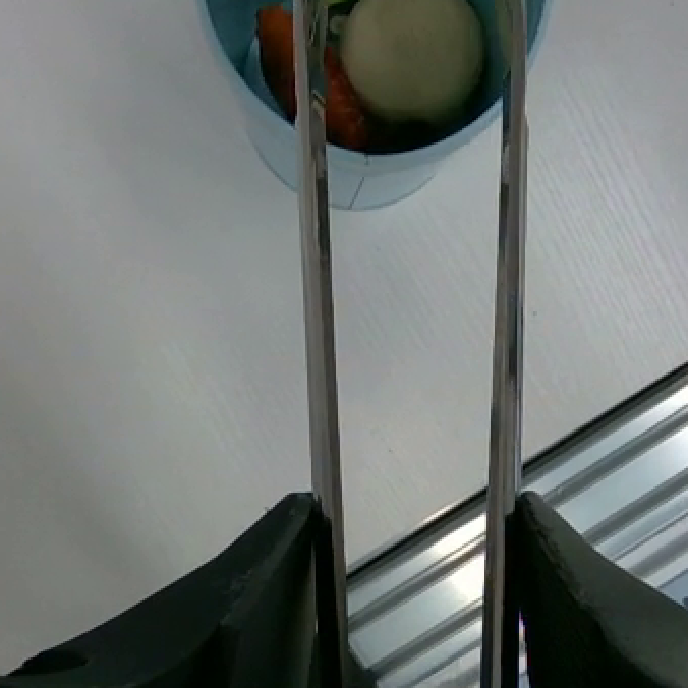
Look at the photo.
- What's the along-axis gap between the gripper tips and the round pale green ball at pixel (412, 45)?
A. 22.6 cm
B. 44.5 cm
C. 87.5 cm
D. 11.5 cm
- A
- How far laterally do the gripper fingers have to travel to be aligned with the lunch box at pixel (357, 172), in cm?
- 1.8 cm left
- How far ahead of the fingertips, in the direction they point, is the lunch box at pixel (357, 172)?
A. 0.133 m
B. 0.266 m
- A
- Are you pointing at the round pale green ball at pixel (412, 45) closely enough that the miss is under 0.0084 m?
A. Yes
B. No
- B
